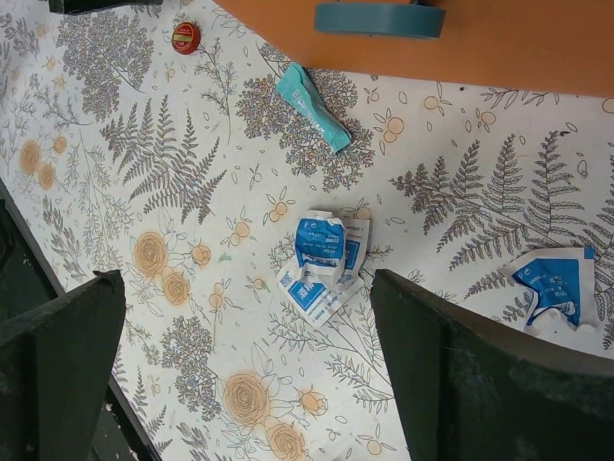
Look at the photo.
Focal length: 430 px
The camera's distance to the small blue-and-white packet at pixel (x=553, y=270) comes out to 0.226 meters.
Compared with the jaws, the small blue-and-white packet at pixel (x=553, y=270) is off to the right.
